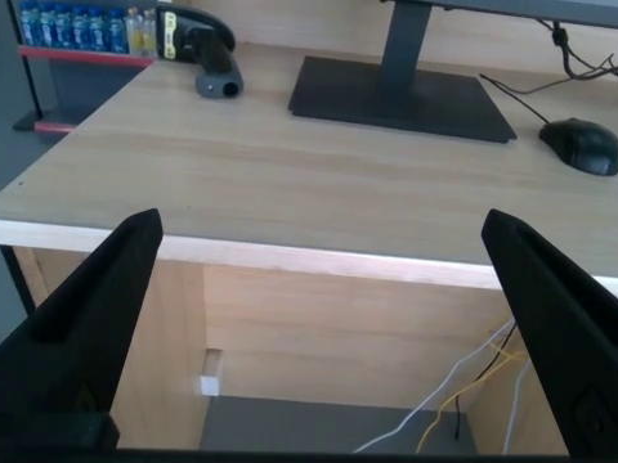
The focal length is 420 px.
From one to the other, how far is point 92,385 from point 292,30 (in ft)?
2.036

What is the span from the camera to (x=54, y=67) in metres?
1.587

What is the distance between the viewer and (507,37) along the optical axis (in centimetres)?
64.0

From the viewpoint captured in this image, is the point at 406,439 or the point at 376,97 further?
the point at 406,439

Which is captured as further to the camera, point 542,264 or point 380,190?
point 380,190

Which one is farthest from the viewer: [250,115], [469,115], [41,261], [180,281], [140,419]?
[180,281]

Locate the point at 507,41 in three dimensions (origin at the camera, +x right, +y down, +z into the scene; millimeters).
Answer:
(299, -286, 644)

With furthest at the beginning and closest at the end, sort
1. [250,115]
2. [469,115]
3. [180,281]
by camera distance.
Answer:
1. [180,281]
2. [469,115]
3. [250,115]

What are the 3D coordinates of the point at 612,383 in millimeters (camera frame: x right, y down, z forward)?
(56, 28, 79)

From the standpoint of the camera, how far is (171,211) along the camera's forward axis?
0.257 metres

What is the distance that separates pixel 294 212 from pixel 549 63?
1.957 feet

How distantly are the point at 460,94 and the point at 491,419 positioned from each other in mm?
892

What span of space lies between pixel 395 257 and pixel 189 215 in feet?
0.415

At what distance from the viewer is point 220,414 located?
1.100 metres

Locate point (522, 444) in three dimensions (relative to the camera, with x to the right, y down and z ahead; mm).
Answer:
(478, 479, 943)

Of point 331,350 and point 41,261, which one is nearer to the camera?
point 41,261

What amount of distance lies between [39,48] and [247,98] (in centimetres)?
129.4

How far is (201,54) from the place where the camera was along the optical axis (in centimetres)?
46.1

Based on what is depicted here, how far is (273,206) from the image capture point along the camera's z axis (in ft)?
0.908

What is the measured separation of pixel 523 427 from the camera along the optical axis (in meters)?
0.939

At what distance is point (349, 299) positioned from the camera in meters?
0.925

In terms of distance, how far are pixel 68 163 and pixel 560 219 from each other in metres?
0.356

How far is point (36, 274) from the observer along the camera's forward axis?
0.276 m
